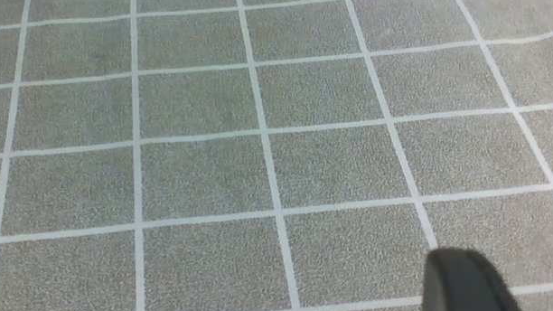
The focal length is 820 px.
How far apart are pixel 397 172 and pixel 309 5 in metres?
0.104

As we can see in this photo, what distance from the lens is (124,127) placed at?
30.6cm

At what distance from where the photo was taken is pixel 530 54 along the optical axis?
347mm

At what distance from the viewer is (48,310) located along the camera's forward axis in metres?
0.248

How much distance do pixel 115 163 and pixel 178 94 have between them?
0.043m

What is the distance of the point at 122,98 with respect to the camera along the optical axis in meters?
0.317

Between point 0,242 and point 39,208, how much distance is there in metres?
0.018

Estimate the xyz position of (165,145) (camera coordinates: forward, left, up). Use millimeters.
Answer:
(300, 41, 4)

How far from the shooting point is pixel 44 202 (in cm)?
27.7

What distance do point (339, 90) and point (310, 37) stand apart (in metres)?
0.035

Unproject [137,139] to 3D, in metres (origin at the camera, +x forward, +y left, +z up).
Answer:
(0.302, 0.052, 0.006)

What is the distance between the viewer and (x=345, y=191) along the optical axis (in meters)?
0.290

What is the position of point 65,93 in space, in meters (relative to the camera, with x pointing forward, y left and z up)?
(0.317, 0.083, 0.024)

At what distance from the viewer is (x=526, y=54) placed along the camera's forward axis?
34.7 centimetres

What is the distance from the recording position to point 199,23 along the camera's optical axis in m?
0.352

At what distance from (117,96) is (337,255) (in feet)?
0.360

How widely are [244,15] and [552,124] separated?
0.133 metres

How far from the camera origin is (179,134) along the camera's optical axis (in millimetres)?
304
